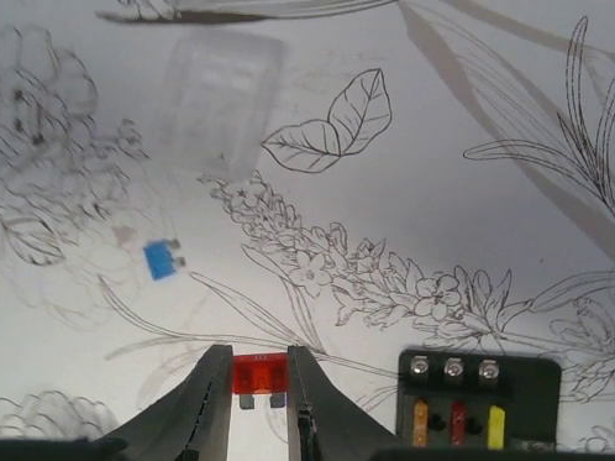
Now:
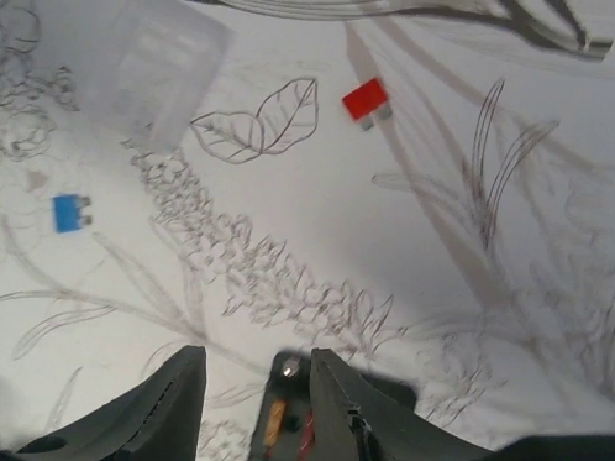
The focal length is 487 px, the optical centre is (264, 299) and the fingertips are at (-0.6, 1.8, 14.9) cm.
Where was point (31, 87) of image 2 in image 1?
[99, 147]
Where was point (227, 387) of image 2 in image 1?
[357, 395]
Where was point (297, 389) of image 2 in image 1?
[430, 386]
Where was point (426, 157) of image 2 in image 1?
[517, 120]
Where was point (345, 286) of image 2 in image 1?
[457, 270]
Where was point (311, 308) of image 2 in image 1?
[427, 300]
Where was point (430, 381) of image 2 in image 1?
[571, 348]
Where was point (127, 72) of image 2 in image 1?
[190, 110]
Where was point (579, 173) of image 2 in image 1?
out of view
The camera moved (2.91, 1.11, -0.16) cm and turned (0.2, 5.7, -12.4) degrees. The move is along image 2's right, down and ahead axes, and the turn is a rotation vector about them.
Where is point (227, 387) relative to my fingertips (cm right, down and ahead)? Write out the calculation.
In image 1: (357, 395)
Lens distortion: small
Corrected for the turn = (357, 395) rotated by (-0.2, -5.7, 12.4) degrees = (285, 408)
Disparity in x = 285 - 227 = 58 px
Pixels from centre = 285 - 264 = 21 px
Depth = (focal length * move right - pixels from centre * move ahead) / disparity = (487 * 2.91 - 21 * (-0.16)) / 58 = (1417.17 - (-3.36)) / 58 = 1420.53 / 58 = 24.5 cm
Right of the camera = (x - centre x) * depth / focal length = (227 - 264) * 24.5 / 487 = -1.9 cm
Down from the camera = (y - centre y) * depth / focal length = (387 - 299) * 24.5 / 487 = 4.4 cm
Offset = (right, down, depth) - fingertips = (-1.9, 4.4, 24.5) - (-0.6, 1.8, 14.9) = (-1.3, 2.6, 9.6) cm
Would the fingertips close on that exact spot? no
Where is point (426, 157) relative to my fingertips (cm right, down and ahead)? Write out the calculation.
In image 1: (517, 120)
Lens distortion: small
Corrected for the turn = (517, 120) rotated by (-0.2, -5.7, 12.4) degrees = (489, 181)
Disparity in x = 489 - 426 = 63 px
Pixels from centre = 489 - 264 = 225 px
Depth = (focal length * move right - pixels from centre * move ahead) / disparity = (487 * 2.91 - 225 * (-0.16)) / 63 = (1417.17 - (-36)) / 63 = 1453.17 / 63 = 23.1 cm
Right of the camera = (x - centre x) * depth / focal length = (426 - 264) * 23.1 / 487 = 7.7 cm
Down from the camera = (y - centre y) * depth / focal length = (157 - 299) * 23.1 / 487 = -6.7 cm
Offset = (right, down, depth) - fingertips = (7.7, -6.7, 23.1) - (-0.6, 1.8, 14.9) = (8.3, -8.5, 8.2) cm
Would the fingertips close on that exact spot? no
